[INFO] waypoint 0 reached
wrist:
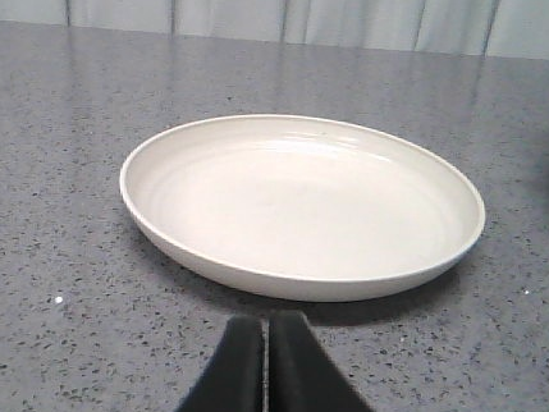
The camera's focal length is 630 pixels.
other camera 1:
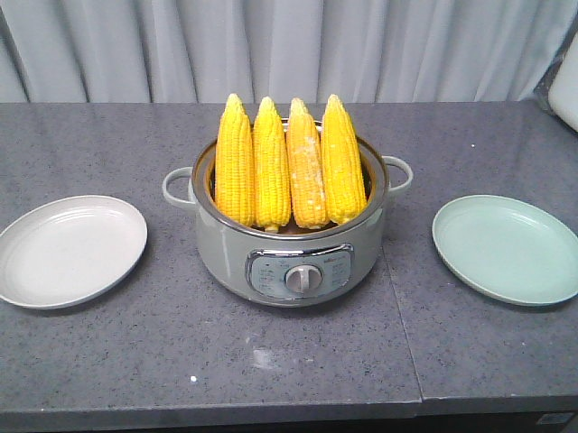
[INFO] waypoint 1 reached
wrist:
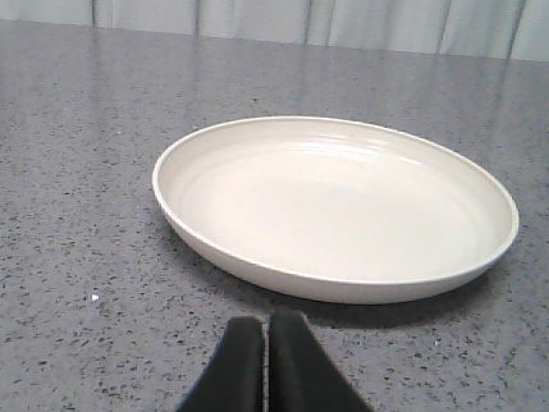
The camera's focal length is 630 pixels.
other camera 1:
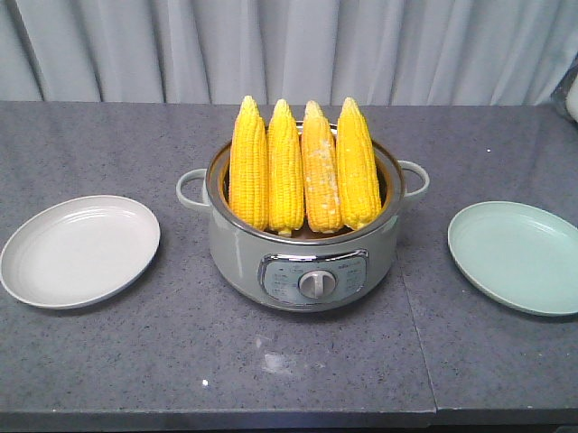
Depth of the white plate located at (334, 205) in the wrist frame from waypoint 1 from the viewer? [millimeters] 371 mm
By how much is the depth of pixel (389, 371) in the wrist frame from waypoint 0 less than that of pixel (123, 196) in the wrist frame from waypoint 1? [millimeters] 113 mm
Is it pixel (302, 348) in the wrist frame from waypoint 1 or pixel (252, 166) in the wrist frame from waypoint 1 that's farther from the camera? pixel (252, 166) in the wrist frame from waypoint 1
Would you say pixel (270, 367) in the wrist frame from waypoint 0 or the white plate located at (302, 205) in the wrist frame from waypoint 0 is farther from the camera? the white plate located at (302, 205) in the wrist frame from waypoint 0
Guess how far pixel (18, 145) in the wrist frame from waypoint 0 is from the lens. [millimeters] 427 mm
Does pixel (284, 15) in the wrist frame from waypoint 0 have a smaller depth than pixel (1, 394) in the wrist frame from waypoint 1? no
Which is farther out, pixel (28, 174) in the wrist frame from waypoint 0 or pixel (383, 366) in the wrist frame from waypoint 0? pixel (28, 174) in the wrist frame from waypoint 0
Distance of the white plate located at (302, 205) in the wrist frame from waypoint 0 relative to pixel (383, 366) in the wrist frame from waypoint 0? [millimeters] 127 mm
